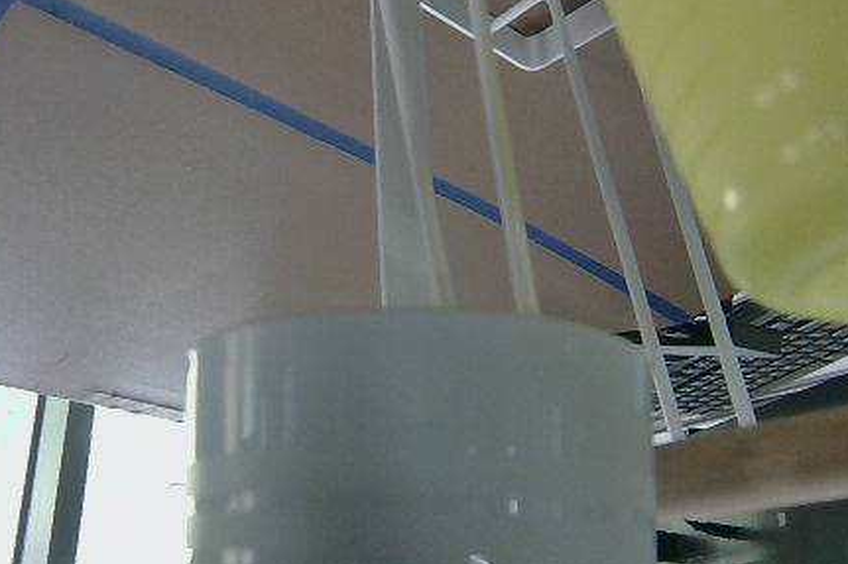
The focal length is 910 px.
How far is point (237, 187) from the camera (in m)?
0.403
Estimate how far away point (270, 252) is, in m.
0.461
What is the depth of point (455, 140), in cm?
36.9
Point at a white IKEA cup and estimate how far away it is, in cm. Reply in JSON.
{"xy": [425, 484], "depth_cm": 9.9}
